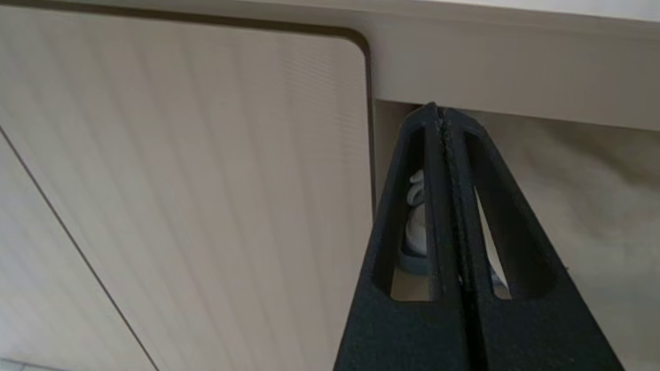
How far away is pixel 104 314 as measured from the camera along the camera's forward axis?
0.947 m

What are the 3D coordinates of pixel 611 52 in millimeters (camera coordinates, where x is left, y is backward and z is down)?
(-209, -404, -98)

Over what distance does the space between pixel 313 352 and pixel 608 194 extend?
18.42 inches

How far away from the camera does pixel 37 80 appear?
57.9 cm

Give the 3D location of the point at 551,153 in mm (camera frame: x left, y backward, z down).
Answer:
(-279, -703, -40)

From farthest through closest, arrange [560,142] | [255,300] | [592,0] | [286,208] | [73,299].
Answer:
1. [73,299]
2. [255,300]
3. [560,142]
4. [286,208]
5. [592,0]

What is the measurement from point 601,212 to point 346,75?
40.5cm

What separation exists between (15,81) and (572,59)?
51.5 centimetres

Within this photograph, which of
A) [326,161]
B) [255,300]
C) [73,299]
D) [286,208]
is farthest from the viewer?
[73,299]

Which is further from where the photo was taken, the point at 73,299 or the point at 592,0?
the point at 73,299

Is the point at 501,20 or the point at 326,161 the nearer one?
the point at 501,20

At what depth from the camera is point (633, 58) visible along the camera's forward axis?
1.322 feet

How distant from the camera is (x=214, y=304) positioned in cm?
83.2

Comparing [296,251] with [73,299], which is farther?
[73,299]

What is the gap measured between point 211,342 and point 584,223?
1.894 ft

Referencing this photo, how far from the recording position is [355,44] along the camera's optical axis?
0.449 metres

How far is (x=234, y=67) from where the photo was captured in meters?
0.499

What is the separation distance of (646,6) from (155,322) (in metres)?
0.799

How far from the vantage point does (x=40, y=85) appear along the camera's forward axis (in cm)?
58.3

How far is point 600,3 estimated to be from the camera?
39.6 cm

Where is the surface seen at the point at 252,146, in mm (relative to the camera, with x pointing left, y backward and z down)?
(73, -566, -39)

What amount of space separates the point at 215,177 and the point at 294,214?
91 millimetres

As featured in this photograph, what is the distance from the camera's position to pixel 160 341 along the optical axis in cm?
97.2
